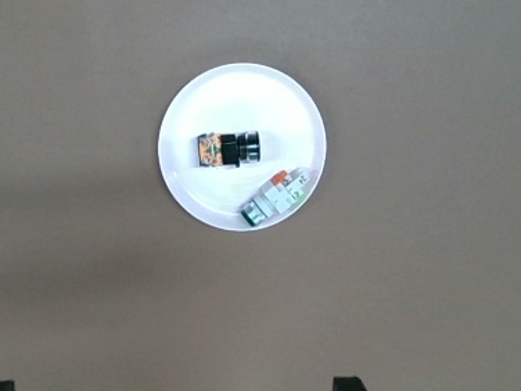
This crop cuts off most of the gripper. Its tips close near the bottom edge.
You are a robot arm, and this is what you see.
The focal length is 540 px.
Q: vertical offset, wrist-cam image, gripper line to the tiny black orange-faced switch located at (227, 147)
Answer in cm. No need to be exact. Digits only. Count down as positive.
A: -6
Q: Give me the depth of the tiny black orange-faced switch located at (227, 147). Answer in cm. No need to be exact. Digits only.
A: 58
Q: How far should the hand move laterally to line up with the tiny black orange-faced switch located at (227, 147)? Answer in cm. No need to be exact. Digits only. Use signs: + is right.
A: 3
